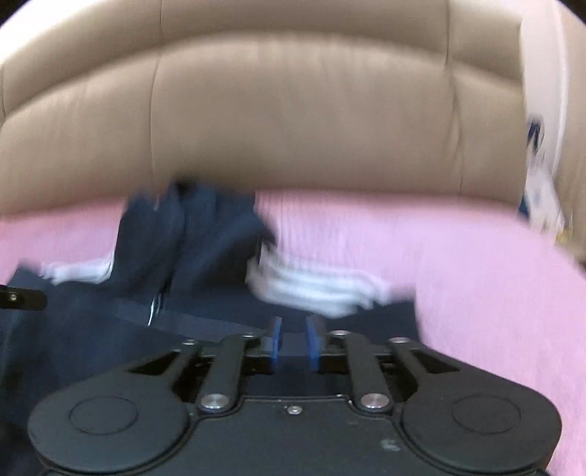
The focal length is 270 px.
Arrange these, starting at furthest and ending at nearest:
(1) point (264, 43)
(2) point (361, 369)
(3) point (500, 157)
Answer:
(3) point (500, 157) → (1) point (264, 43) → (2) point (361, 369)

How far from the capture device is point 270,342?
99 mm

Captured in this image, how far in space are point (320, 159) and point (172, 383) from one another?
0.514 metres

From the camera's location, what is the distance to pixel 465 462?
0.106 ft

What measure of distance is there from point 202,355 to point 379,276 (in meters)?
0.285

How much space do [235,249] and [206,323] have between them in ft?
0.314

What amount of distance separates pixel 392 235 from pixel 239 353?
393mm

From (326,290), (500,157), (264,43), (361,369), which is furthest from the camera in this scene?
(500,157)

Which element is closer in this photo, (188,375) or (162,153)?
(188,375)

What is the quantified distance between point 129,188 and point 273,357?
0.590 meters

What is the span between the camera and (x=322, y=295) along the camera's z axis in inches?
11.91

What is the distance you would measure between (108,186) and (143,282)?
0.373 metres

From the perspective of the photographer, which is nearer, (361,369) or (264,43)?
(361,369)

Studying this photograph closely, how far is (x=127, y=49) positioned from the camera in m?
0.405

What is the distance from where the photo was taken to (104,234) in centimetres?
42.7

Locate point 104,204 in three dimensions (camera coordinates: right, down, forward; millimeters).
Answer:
(-456, -126, 531)

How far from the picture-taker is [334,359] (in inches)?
3.65

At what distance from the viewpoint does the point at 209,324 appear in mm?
264

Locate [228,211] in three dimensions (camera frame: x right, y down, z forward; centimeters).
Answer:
(-10.5, -7.1, 41.6)

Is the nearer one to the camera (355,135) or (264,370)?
(264,370)

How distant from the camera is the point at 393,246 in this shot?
397mm

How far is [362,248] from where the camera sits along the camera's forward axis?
391 millimetres

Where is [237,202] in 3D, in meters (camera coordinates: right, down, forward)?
(-0.097, -0.092, 0.447)
